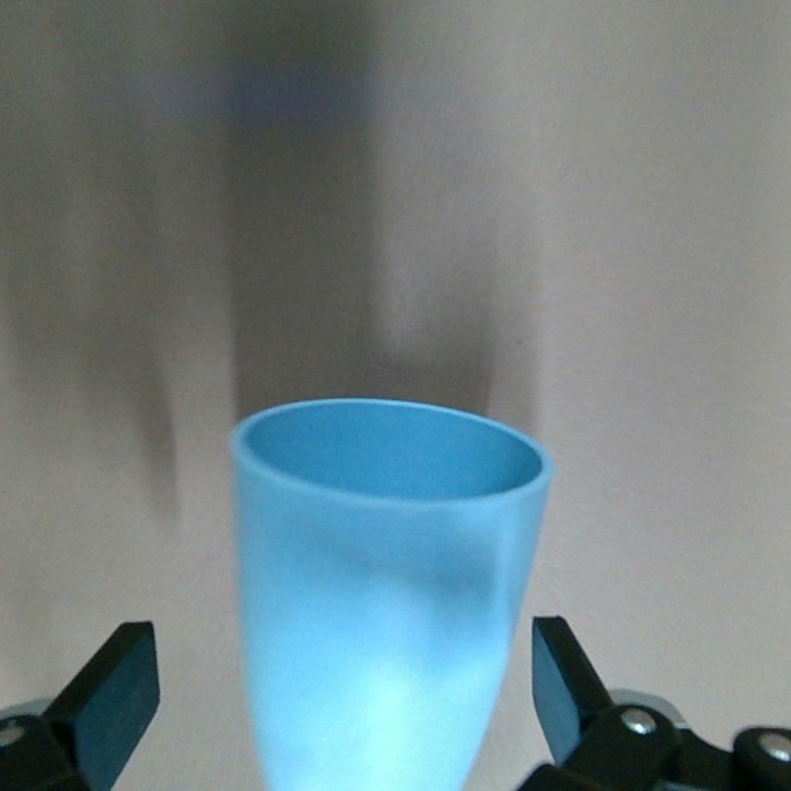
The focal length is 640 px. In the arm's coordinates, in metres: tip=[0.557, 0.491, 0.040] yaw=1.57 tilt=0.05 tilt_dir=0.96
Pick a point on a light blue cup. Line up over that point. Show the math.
Light blue cup: at (389, 514)
Where the gripper would land: (346, 630)
Gap right in the image ≈ 0.010 m
Gap up in the image ≈ 0.040 m
Image right, in the arm's axes = (cos(yaw), sin(yaw)) = (cos(1.57), sin(1.57)) = (0.001, 1.000)
Image up, in the arm's axes = (-sin(yaw), cos(yaw)) = (-1.000, 0.001)
Move = gap right × image right + gap up × image up = 0.010 × (0.001, 1.000) + 0.040 × (-1.000, 0.001) = (-0.040, 0.010) m
New position = tip + move = (0.557, 0.491) + (-0.040, 0.010) = (0.517, 0.501) m
Length of the move = √((-0.040)² + 0.010²) = 0.041 m
Already lined up (within 0.02 m)? 0.041 ≥ 0.02, so no
